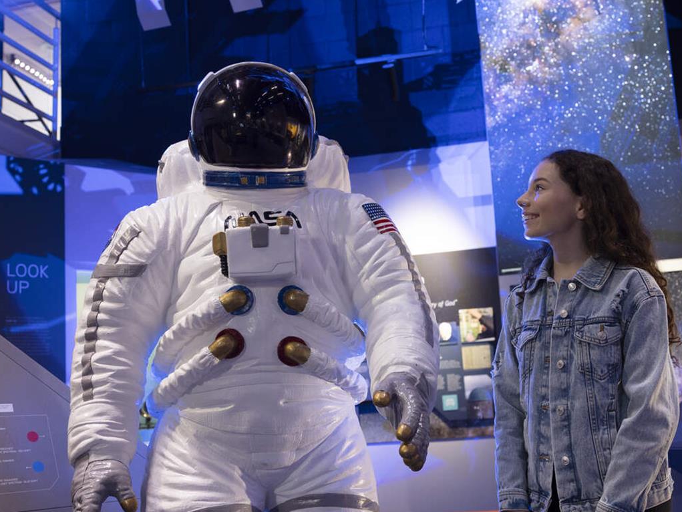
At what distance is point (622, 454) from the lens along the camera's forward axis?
58.0 inches

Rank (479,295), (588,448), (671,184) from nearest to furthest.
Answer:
1. (588,448)
2. (671,184)
3. (479,295)

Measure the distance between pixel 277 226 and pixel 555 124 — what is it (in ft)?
12.0

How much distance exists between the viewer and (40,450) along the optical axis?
2075mm

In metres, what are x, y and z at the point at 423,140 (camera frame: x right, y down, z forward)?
(0.61, -0.86, 6.48)

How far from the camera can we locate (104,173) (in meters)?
6.06

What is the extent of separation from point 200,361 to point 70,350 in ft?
14.2

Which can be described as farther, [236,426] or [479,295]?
[479,295]

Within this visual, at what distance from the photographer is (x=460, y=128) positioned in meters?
6.41

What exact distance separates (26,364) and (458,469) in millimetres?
3558

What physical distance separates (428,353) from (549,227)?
358 millimetres

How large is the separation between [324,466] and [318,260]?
17.9 inches

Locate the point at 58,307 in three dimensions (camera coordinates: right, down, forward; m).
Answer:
(-1.82, 0.33, 5.83)

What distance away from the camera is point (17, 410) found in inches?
81.4

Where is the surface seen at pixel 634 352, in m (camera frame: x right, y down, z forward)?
(0.53, 0.17, 1.55)

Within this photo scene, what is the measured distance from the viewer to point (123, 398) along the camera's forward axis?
1820 millimetres

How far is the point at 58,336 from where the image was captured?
19.1ft

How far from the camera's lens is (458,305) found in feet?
19.8

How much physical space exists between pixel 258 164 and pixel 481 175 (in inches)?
174

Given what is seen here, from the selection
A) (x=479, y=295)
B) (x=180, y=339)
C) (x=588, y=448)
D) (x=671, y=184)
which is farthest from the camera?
(x=479, y=295)

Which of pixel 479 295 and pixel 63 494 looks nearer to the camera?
pixel 63 494

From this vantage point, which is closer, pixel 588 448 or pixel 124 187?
pixel 588 448

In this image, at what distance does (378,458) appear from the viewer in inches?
218
